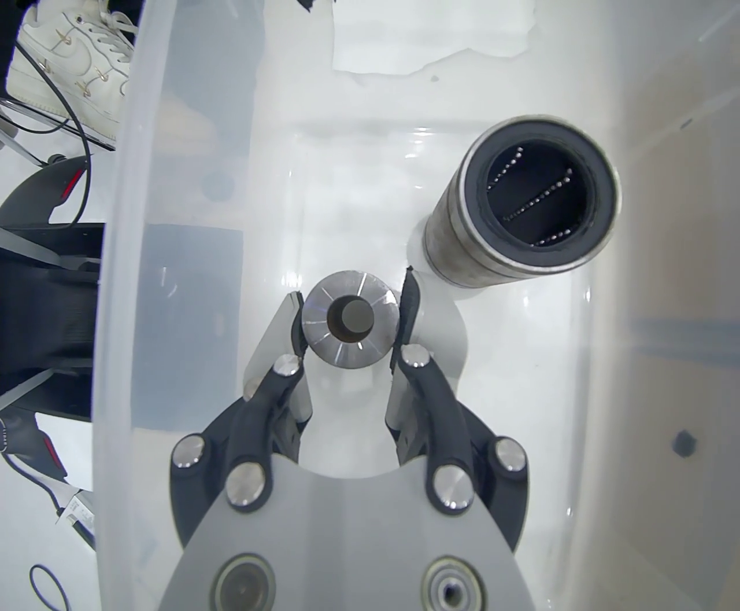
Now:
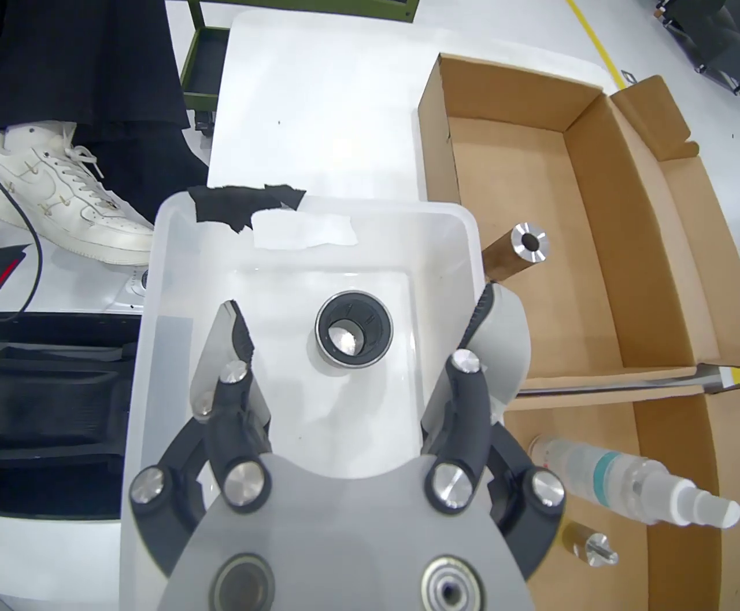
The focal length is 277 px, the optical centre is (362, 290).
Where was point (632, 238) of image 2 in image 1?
out of view
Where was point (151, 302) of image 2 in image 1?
[142, 105]
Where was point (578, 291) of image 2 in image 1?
out of view
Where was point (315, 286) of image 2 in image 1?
[426, 156]
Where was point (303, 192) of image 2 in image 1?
out of view
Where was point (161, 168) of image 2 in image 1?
hidden
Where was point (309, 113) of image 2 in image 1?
out of view
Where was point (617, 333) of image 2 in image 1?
out of view
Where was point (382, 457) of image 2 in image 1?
[513, 423]
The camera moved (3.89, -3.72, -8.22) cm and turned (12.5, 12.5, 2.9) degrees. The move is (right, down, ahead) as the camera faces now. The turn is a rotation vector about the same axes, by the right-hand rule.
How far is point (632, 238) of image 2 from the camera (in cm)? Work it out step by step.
In image 1: out of view, so can't triangulate
Estimated depth: about 26.8 cm
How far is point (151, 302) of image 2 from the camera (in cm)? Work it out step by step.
In image 1: (142, 105)
Lens distortion: too large to triangulate
Estimated depth: about 14.5 cm
